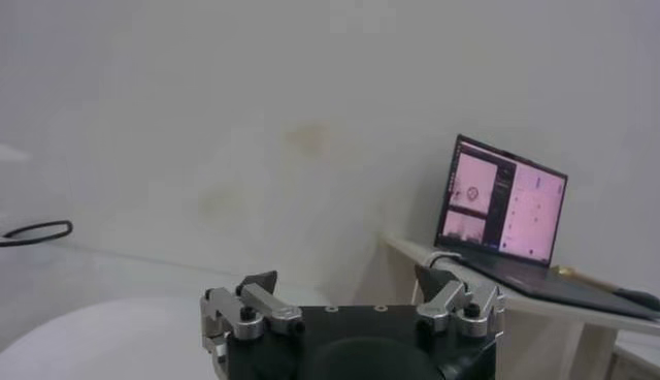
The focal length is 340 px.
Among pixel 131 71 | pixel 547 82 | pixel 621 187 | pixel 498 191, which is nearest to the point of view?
pixel 131 71

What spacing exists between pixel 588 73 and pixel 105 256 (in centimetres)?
125.1

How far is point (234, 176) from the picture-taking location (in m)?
0.696

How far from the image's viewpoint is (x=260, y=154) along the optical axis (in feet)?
2.314

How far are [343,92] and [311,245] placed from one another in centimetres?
34.2

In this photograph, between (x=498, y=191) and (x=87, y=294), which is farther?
(x=498, y=191)

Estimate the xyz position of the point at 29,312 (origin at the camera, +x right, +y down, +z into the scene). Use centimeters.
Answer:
(-36.5, 13.9, 40.5)

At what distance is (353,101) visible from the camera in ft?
2.460

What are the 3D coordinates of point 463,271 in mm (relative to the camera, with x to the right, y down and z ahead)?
(227, 129, 587)

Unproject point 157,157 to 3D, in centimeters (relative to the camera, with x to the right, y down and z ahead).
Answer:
(-33.8, -7.5, 65.1)

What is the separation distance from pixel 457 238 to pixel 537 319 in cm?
45.0

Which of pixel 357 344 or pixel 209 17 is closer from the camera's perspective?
pixel 357 344

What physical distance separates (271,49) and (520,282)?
2.062 feet

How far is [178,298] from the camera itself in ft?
1.595

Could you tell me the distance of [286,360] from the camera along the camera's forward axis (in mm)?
132

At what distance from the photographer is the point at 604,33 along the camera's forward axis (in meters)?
0.927

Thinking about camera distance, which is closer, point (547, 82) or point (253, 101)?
point (253, 101)

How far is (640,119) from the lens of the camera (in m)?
1.007

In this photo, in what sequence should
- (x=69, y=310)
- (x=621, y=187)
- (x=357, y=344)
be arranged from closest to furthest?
1. (x=357, y=344)
2. (x=69, y=310)
3. (x=621, y=187)

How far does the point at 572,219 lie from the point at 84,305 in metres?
1.152

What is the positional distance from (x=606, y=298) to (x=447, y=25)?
65.9 centimetres

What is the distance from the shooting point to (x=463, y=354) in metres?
0.137

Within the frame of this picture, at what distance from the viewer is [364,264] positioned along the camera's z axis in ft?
2.607
